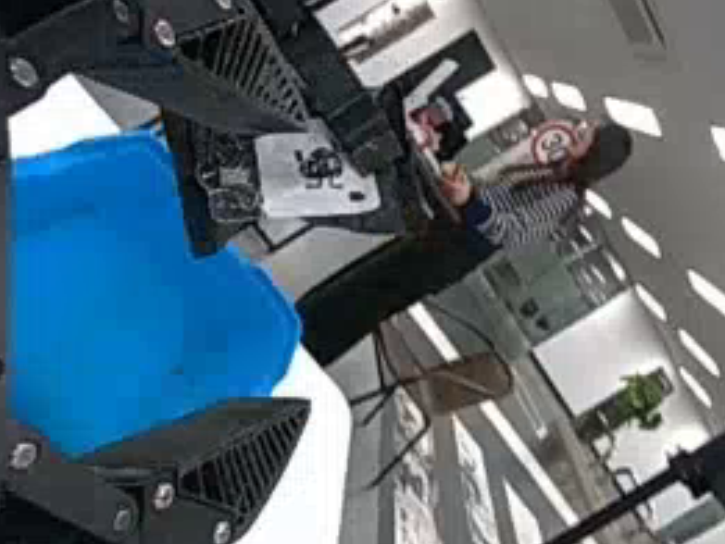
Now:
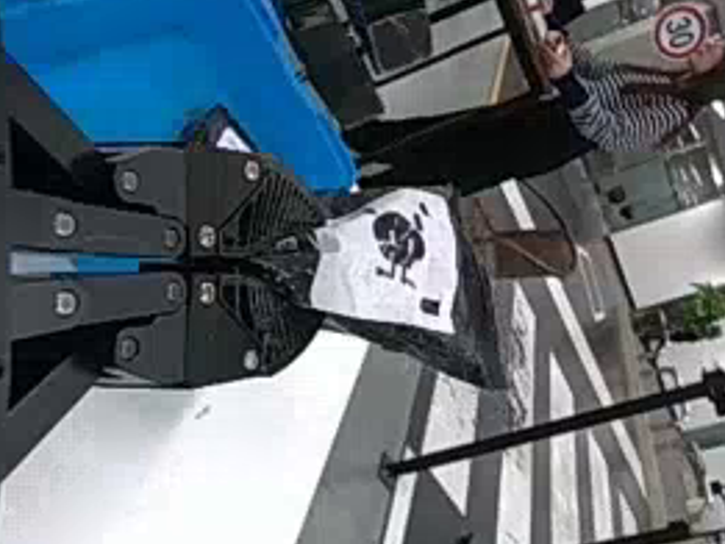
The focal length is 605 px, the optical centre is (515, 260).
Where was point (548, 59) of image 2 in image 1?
[449, 190]
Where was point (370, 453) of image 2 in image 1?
out of view
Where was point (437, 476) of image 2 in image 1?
out of view
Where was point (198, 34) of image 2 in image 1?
[114, 209]
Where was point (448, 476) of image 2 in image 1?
out of view
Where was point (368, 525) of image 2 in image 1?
out of view
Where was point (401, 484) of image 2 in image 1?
out of view
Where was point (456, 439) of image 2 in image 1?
out of view
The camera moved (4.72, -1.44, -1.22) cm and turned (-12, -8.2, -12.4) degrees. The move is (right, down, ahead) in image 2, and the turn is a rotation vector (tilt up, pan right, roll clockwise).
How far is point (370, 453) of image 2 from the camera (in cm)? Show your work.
In image 1: out of view, so can't triangulate
Depth ≈ 204.7 cm
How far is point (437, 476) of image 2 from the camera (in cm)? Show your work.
In image 1: out of view, so can't triangulate
Depth ≈ 243.1 cm
